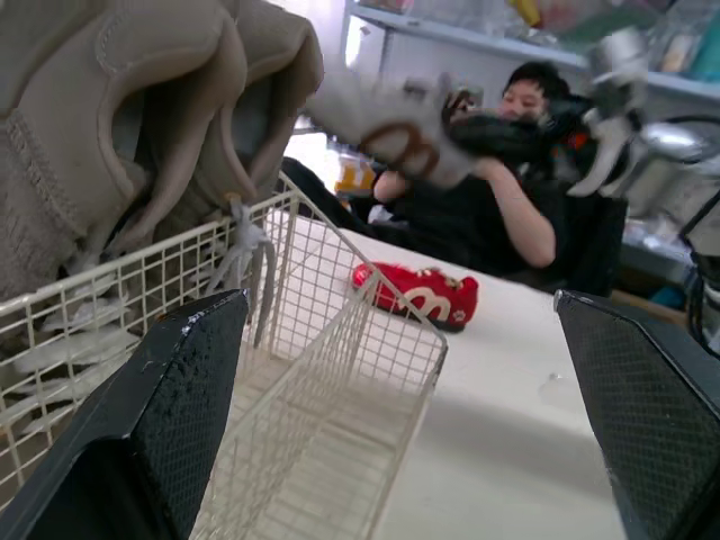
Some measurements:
Is distance camera to the spot at pixel (353, 440) smaller than 0.5 meters? Answer yes or no.
Yes
which of the spot at pixel (593, 91) and the spot at pixel (218, 512) does the camera see from farther away
spot at pixel (593, 91)
What's the length of the vector from the spot at pixel (131, 41) to the spot at pixel (218, 512) (meters)? Leave out the unit.
0.228
Work out how far the spot at pixel (74, 370) is from the camera's viewpoint. I need it in meters. Leave out the unit.
0.186
What's the spatial distance between the spot at pixel (353, 440) and the spot at pixel (469, 313) (meters)? Leave out the unit.
0.244
